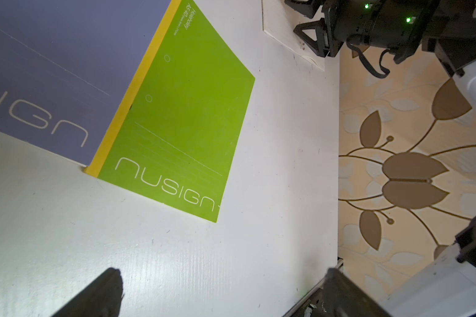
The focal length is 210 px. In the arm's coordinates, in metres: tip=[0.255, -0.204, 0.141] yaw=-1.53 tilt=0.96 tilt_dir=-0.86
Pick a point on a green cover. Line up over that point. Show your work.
Green cover: pixel (171, 153)
Spot straight below the gripper: (116, 231)
Gap right in the picture: about 0.052 m
Gap up in the picture: about 0.068 m
Picture right, in the arm's axes = (cos(yaw), sin(yaw)) = (cos(-1.53), sin(-1.53)) = (0.041, -0.999)
Picture up, in the arm's axes = (-sin(yaw), cos(yaw)) = (0.999, 0.041)
Move = gap right * picture right + gap up * picture up = 0.052 * (0.041, -0.999) + 0.068 * (0.999, 0.041) = (0.070, -0.049) m
Target = tip + move = (0.255, -0.204) + (0.070, -0.049) = (0.325, -0.253) m
Length of the move = sqrt(0.070^2 + (-0.049)^2) = 0.085 m
Lined up before moving (within 0.02 m)? 0.085 >= 0.02, so no
